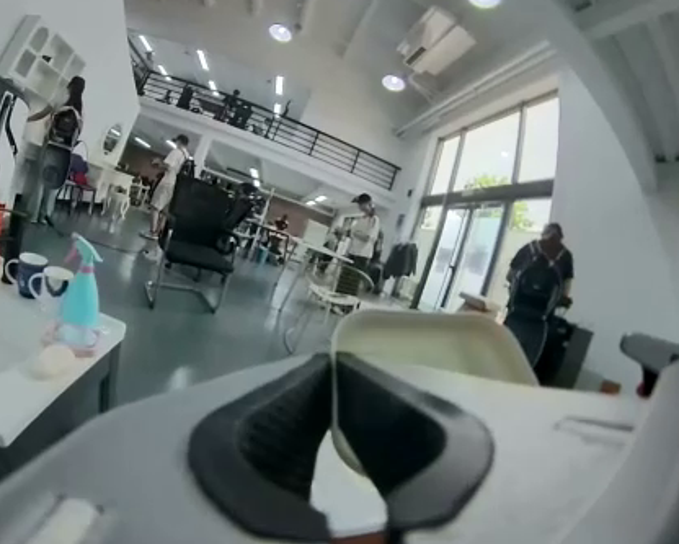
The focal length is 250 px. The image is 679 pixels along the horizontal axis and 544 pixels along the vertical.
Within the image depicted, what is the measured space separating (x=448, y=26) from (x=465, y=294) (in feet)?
14.103

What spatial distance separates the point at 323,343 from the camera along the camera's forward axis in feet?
6.722

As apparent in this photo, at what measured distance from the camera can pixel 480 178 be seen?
4.070 metres

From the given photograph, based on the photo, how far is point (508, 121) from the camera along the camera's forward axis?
354.7 centimetres

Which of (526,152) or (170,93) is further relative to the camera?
(170,93)

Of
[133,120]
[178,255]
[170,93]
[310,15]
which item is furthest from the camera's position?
[170,93]

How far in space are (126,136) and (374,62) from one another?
18.737 ft

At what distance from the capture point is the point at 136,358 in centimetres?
93.5

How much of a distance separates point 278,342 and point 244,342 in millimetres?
278

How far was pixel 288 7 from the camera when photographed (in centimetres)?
355.2

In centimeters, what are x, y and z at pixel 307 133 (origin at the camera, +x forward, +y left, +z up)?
(532.7, 74.8, 336.0)

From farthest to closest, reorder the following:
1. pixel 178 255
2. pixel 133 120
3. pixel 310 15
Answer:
pixel 310 15, pixel 133 120, pixel 178 255

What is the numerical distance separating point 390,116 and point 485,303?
5.367 meters

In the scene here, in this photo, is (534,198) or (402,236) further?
(402,236)

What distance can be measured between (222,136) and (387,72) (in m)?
4.368

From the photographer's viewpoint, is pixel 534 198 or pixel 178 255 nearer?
pixel 178 255

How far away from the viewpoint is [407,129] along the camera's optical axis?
18.384ft

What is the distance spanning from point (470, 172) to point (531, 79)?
6.735ft

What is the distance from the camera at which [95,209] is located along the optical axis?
2.728 metres

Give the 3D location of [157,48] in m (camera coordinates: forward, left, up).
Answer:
(4.158, 5.215, 6.245)

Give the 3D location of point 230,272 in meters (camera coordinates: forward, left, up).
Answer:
(1.613, 0.747, -0.014)

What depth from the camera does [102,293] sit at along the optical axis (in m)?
1.198

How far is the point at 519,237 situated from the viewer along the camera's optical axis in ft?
10.561
